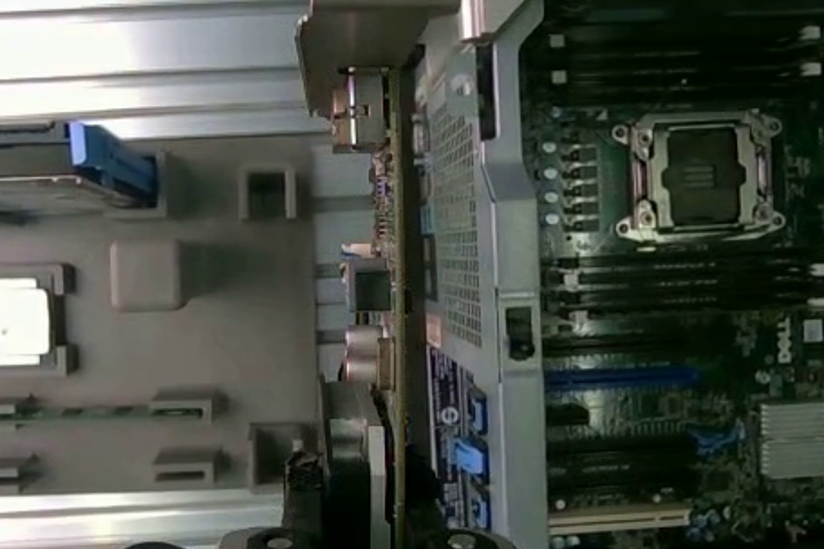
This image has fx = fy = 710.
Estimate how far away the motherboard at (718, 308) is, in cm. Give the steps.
Real size ≈ 30.5 cm
Endpoints: (712, 24), (723, 539)
Apparent size = √((723 − 712)² + (539 − 24)²) = 515 px
Distance from the camera = focal length × real size / apparent size = 710 × 30.5 / 515 = 42.0 cm
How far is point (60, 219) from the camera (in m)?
0.419
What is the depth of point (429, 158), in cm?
38.4
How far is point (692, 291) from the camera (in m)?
0.417
